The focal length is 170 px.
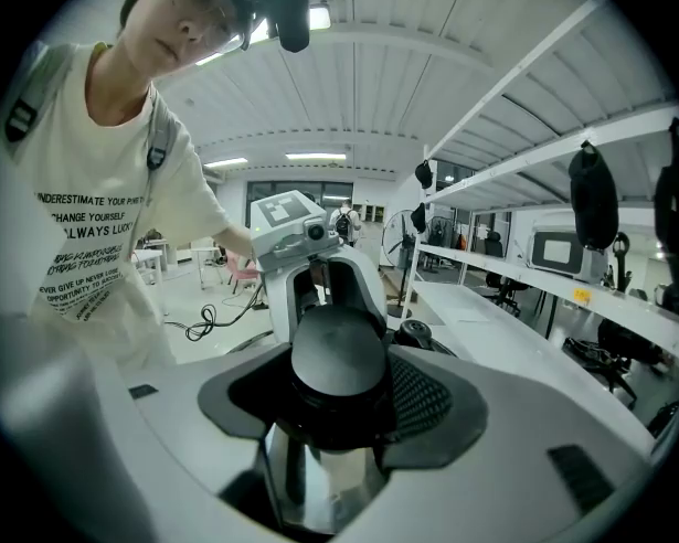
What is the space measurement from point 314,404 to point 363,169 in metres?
5.144

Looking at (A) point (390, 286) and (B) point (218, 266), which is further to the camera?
(B) point (218, 266)

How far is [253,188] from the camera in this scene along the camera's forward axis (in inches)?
178.50

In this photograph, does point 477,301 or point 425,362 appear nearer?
point 425,362

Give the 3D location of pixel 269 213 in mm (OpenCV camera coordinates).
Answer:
(-83, -69, 184)

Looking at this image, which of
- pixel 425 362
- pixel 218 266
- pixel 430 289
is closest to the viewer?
pixel 425 362

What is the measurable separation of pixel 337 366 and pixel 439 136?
11.501 ft

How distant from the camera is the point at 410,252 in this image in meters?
2.224

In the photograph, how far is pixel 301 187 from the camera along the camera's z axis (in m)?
4.526

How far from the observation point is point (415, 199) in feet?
13.117

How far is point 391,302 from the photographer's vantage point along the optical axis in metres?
2.613

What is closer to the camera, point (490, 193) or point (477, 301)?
point (490, 193)

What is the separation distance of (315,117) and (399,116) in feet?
4.319

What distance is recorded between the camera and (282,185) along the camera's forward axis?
4.523 meters

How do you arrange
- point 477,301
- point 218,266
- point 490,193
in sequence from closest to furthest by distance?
point 490,193
point 477,301
point 218,266

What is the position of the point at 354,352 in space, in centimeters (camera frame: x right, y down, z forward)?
(0.8, 4.5, 8.8)

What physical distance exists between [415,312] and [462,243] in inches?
140.53

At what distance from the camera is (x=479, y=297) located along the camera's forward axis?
1198 millimetres

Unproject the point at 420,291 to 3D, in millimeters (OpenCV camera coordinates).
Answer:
(689, 178, 1342)

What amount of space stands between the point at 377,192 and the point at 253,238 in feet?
15.882

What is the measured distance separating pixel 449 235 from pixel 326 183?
3966mm

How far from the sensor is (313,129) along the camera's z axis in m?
2.449

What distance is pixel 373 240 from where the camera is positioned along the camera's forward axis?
4249 mm
